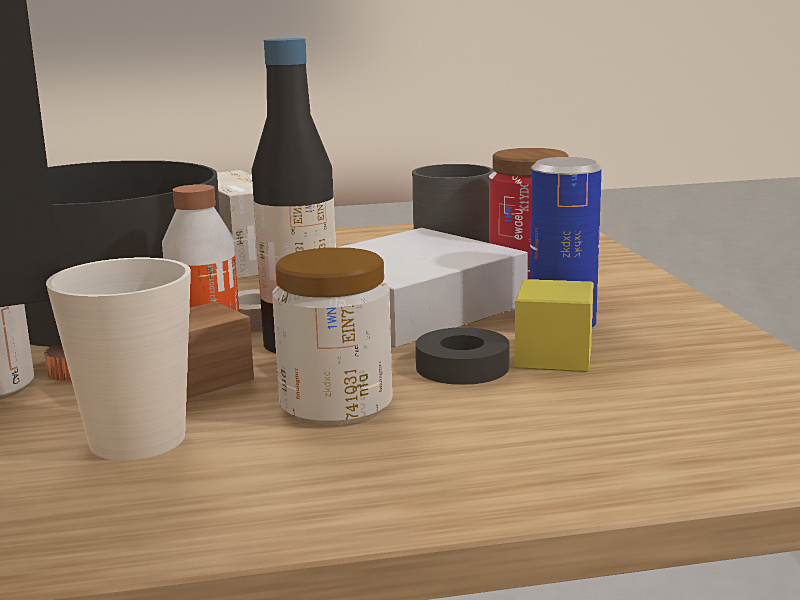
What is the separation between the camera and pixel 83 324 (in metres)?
0.570

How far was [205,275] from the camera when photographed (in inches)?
29.08

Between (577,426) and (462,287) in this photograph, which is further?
(462,287)

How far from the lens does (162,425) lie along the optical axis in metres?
0.606

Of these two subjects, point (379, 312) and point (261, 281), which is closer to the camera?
point (379, 312)

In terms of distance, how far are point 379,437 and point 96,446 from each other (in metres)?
0.170

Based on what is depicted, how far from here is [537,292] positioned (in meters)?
0.730

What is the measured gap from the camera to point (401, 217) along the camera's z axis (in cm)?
513.6

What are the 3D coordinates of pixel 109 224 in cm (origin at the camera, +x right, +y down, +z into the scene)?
(-22.1, -5.7, 77.2)

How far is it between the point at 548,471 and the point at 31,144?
0.354 m

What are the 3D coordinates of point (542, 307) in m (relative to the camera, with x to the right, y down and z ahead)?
(0.100, 0.005, 0.714)

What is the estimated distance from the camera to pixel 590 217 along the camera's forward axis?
767 millimetres

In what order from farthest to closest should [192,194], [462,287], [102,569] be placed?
[462,287] > [192,194] > [102,569]

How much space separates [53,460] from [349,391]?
0.597ft

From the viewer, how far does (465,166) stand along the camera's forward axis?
3.271 feet

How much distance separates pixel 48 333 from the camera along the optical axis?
0.798 m

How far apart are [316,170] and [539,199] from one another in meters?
0.171
